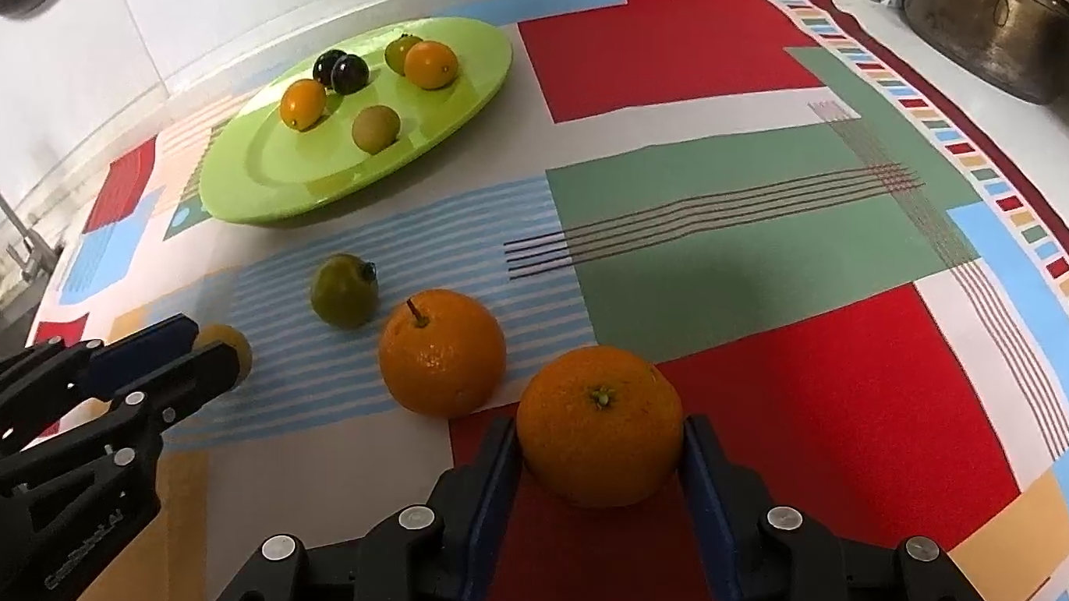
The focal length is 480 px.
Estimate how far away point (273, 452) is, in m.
0.14
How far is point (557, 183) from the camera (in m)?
0.21
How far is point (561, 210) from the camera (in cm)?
20.2
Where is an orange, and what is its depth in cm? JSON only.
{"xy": [599, 422], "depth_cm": 10.1}
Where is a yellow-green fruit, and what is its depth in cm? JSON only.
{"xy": [374, 129], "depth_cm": 21.6}
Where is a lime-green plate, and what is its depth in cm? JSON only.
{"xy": [266, 171], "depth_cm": 23.4}
